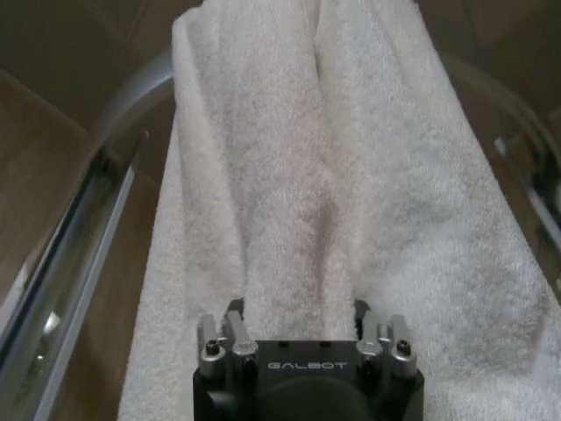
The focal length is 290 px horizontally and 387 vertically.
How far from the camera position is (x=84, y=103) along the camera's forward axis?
833 mm

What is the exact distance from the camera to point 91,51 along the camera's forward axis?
761mm

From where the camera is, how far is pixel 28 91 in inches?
31.76

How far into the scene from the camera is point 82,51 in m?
0.76

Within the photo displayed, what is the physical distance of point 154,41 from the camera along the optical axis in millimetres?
740

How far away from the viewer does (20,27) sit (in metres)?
0.74

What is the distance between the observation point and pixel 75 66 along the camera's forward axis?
0.78m
